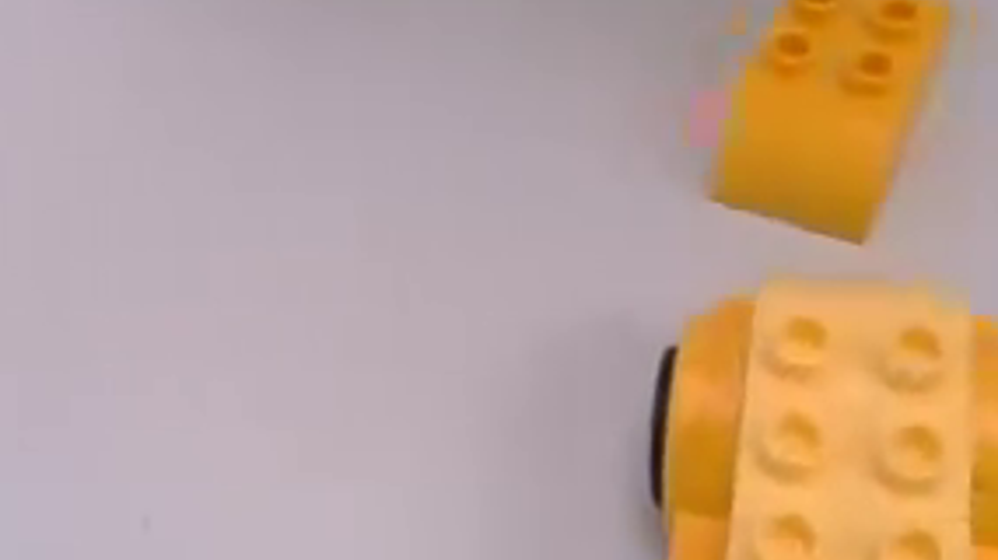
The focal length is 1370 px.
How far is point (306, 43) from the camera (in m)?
0.316
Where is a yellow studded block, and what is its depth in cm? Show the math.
Pixel: (828, 92)
Edges: (742, 67), (910, 129)
Apparent size = sqrt((910 - 742)^2 + (129 - 67)^2) = 179 px
True size ≈ 3.4 cm
Depth = focal length * true size / apparent size = 1370 * 3.4 / 179 = 26.0 cm
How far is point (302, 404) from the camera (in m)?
0.251
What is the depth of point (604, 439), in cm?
23.9
